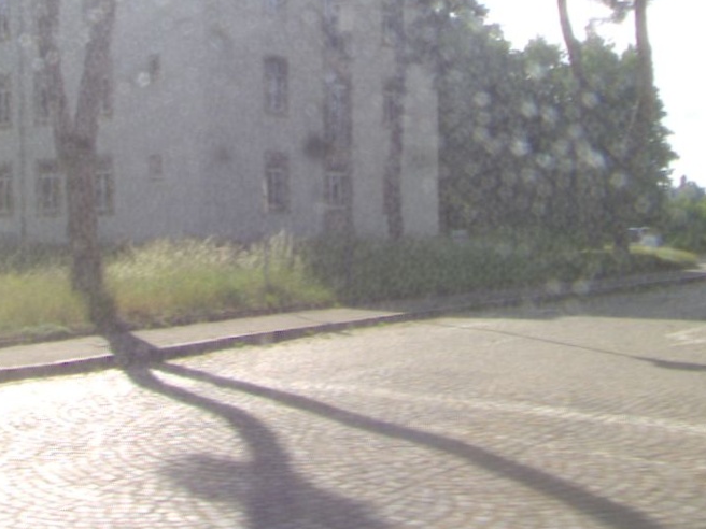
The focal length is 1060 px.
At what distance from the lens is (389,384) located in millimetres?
10488

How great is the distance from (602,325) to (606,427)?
8827 millimetres

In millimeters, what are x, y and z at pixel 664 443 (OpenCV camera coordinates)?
(2181, 1216, 7849)

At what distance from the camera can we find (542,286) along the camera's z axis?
1037 inches

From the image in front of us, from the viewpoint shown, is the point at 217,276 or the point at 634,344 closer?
the point at 634,344

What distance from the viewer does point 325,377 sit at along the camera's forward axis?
438 inches

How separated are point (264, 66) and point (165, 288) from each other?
23.4 meters

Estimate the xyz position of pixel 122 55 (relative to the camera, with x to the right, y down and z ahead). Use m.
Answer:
(-8.58, -7.47, 38.32)

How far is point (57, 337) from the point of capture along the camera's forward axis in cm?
1385

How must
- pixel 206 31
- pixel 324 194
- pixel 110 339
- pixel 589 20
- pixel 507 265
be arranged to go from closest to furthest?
1. pixel 110 339
2. pixel 507 265
3. pixel 206 31
4. pixel 589 20
5. pixel 324 194

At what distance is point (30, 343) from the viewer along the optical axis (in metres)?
13.5

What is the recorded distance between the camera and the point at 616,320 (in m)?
17.6

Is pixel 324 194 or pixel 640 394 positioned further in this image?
pixel 324 194

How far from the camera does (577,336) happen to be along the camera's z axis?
1526 cm

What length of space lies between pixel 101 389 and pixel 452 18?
2013cm

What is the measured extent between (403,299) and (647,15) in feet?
57.1

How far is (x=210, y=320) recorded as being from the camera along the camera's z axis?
16.3m

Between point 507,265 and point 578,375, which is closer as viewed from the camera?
point 578,375

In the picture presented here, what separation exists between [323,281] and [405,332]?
4.71 m

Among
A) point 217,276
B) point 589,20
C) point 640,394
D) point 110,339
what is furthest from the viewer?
point 589,20

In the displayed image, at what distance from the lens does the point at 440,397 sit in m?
9.68

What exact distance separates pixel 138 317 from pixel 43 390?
17.8 ft

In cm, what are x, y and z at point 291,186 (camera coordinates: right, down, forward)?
(-246, -288, 4058)
